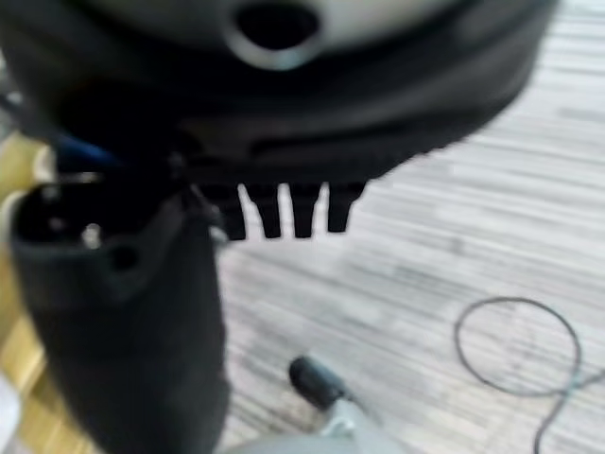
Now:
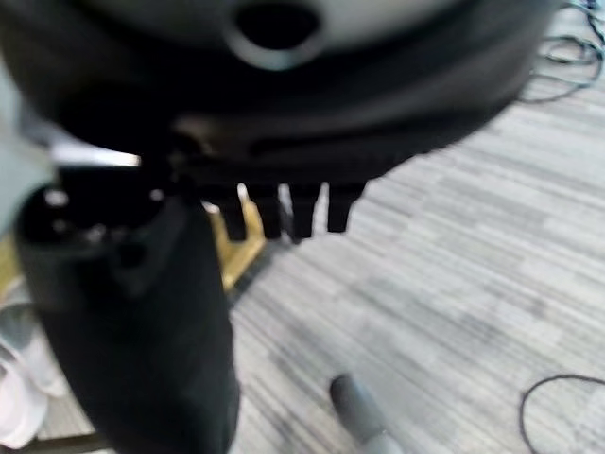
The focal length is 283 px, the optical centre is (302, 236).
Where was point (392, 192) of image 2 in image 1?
hidden
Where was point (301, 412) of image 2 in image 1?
[268, 400]
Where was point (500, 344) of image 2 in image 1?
[430, 286]
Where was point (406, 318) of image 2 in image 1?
[347, 284]
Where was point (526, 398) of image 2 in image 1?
[458, 328]
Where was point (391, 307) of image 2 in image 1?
[333, 278]
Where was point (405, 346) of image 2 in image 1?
[350, 310]
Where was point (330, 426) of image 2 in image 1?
[297, 403]
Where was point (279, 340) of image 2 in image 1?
[234, 337]
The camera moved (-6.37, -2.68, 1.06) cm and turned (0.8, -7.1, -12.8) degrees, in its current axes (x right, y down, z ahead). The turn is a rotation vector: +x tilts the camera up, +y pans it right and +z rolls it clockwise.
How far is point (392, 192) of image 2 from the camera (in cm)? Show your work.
Same point in image 1: hidden, so can't triangulate
Depth: about 67.6 cm
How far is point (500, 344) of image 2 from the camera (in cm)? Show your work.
Same point in image 1: (430, 286)
Lens distortion: small
Without the rotation = (430, 286) rotated by (-0.8, 7.1, 12.8) degrees = (459, 327)
Disparity in x = 459 - 500 = -41 px
Pixels from centre = 459 - 302 = 157 px
Depth = (focal length * move right - pixels from centre * move ahead) / disparity = (283 * (-6.37) - 157 * 1.06) / (-41) = (-1802.71 - 166.42) / (-41) = -1969.13 / (-41) = 48.0 cm
